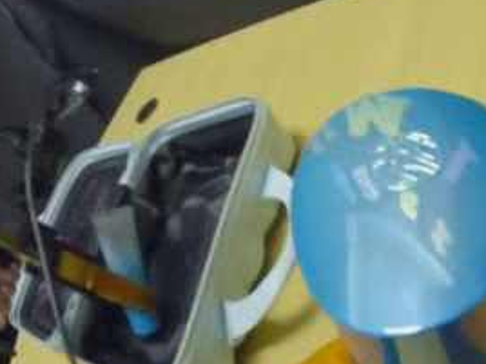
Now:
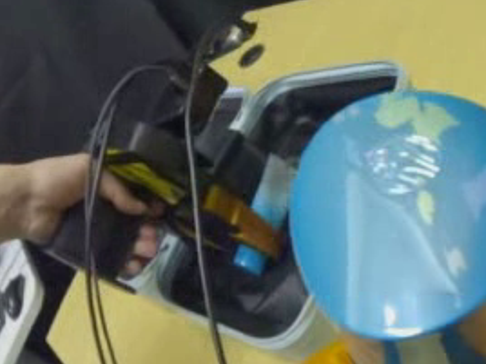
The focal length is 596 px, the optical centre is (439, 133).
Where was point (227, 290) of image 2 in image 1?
[129, 342]
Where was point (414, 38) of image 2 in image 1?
[288, 70]
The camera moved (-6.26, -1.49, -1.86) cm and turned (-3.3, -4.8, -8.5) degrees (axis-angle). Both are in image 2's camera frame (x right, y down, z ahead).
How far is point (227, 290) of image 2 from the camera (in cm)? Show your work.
Match in image 1: (129, 342)
Lens distortion: too large to triangulate
Estimated depth ~ 53.8 cm
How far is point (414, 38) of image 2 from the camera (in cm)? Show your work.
Match in image 1: (288, 70)
Lens distortion: too large to triangulate
Estimated depth ~ 72.0 cm
